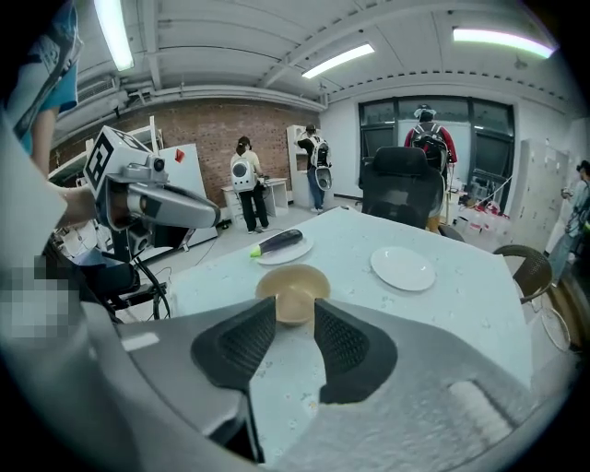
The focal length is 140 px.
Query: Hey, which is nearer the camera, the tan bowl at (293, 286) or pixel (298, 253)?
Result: The tan bowl at (293, 286).
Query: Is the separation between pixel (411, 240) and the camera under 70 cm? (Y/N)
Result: Y.
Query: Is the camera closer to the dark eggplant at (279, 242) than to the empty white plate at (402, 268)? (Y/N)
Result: N.
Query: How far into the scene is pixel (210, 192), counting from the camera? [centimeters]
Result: 241.1 cm.
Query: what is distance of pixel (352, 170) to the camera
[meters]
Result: 3.303 m.
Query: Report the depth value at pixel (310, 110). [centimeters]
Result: 309.4 cm.
